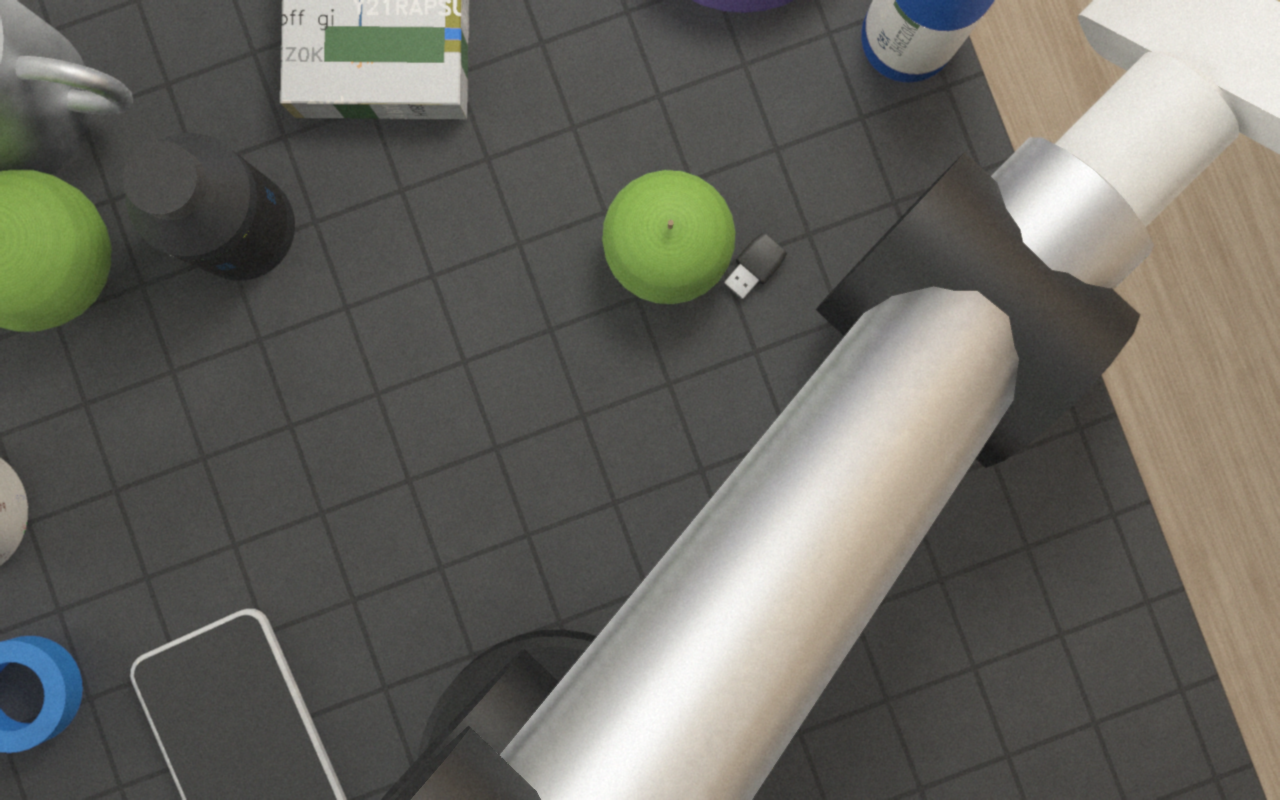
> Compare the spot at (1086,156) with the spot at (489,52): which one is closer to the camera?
spot at (1086,156)
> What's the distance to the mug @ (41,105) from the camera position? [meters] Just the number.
0.606
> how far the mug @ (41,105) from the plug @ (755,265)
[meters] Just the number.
0.334
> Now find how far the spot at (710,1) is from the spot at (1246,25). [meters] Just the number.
0.239
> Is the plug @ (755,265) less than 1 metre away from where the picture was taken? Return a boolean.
true
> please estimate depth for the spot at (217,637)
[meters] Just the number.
0.635
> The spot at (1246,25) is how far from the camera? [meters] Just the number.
0.559
